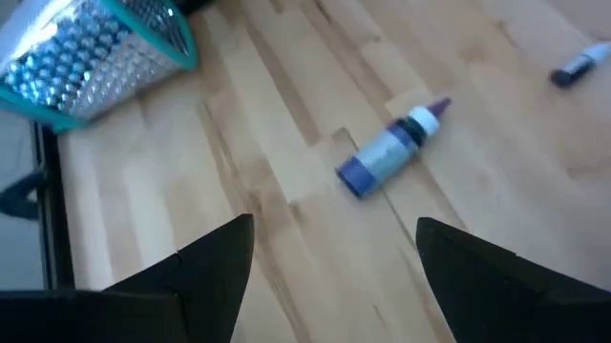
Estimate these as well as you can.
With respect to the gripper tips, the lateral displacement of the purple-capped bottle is 5.3 centimetres to the right.
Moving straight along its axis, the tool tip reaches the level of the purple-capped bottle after 15.6 centimetres.
